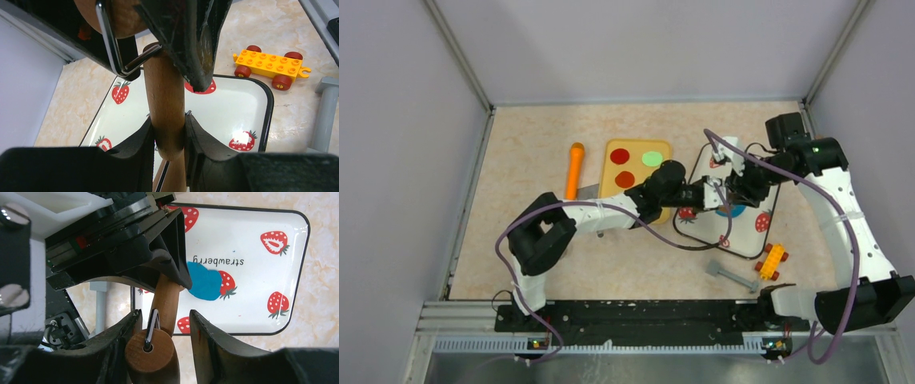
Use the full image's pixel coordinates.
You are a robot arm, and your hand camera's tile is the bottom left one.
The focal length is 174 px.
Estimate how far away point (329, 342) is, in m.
0.429
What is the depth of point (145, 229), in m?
0.084
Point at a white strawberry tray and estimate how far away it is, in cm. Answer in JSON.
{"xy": [256, 292], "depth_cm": 38.2}
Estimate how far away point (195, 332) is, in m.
0.117
